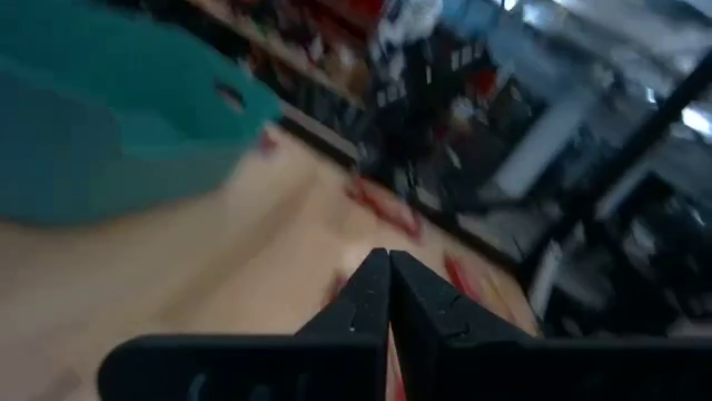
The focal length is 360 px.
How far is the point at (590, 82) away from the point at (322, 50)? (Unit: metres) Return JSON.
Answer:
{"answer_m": 3.02}
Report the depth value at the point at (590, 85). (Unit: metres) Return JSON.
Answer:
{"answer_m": 4.01}
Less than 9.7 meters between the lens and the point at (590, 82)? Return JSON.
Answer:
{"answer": true}
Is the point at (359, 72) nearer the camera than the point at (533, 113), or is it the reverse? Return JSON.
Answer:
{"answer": "point at (359, 72)"}
